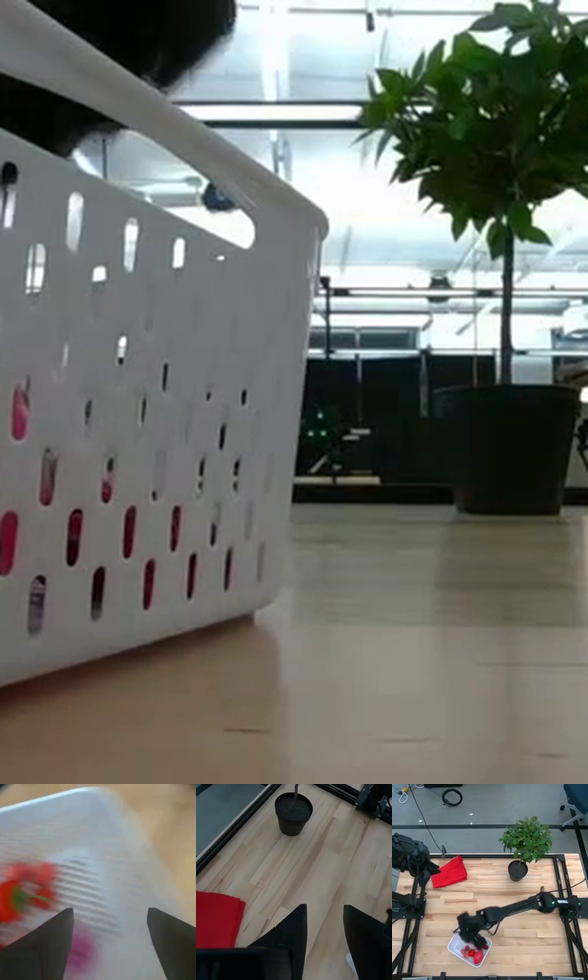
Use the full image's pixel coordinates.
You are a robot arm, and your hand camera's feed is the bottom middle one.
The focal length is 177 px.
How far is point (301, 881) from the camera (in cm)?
56.3
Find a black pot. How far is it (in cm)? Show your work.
Location: (292, 807)
Endpoints: (280, 795), (303, 827)
Span in pixels = √((303 − 280)² + (827 − 795)²) = 39 px
Real span ≈ 12.4 cm
Distance = focal length × real span / span in pixels = 177 × 12.4 / 39 = 56.3 cm
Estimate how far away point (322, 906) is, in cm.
54.4
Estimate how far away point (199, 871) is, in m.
0.507
